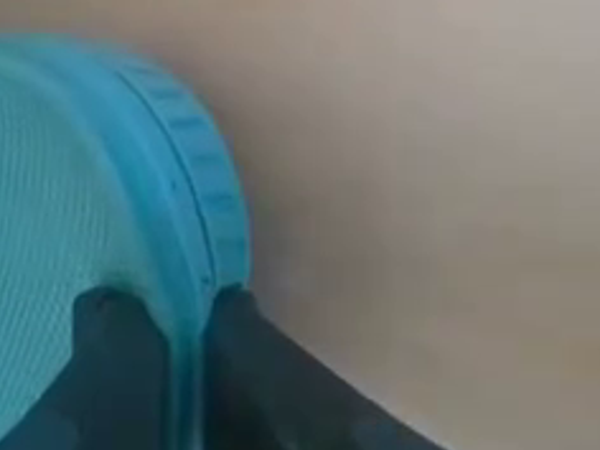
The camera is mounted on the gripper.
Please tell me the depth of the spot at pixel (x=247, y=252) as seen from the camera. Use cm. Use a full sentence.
Measured from the camera, the spot at pixel (x=247, y=252) is 12.3 centimetres away.

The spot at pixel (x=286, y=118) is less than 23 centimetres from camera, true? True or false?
true

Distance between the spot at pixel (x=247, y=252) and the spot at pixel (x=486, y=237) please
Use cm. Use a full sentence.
The distance separating the spot at pixel (x=247, y=252) and the spot at pixel (x=486, y=237) is roughly 3.2 centimetres.

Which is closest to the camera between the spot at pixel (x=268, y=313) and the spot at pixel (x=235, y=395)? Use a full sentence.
Between the spot at pixel (x=235, y=395) and the spot at pixel (x=268, y=313), the nearer to the camera turns out to be the spot at pixel (x=235, y=395).

